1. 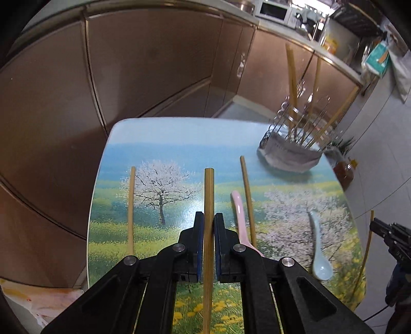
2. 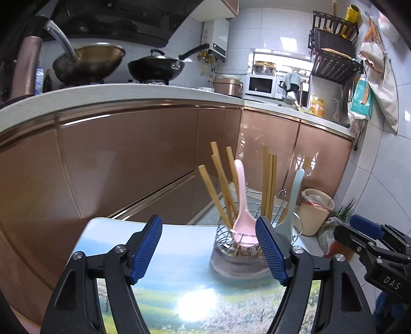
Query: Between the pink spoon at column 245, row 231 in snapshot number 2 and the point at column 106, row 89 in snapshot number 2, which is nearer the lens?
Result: The pink spoon at column 245, row 231 in snapshot number 2 is the nearer one.
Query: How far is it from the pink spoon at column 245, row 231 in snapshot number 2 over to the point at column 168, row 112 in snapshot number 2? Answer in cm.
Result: Roughly 45.2 centimeters in a straight line.
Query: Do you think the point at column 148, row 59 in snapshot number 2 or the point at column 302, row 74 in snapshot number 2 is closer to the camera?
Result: That's the point at column 148, row 59 in snapshot number 2.
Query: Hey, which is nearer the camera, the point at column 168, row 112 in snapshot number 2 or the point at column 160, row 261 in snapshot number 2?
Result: The point at column 160, row 261 in snapshot number 2 is nearer the lens.
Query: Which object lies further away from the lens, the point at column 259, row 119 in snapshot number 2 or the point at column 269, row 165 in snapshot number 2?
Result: The point at column 259, row 119 in snapshot number 2 is the more distant one.
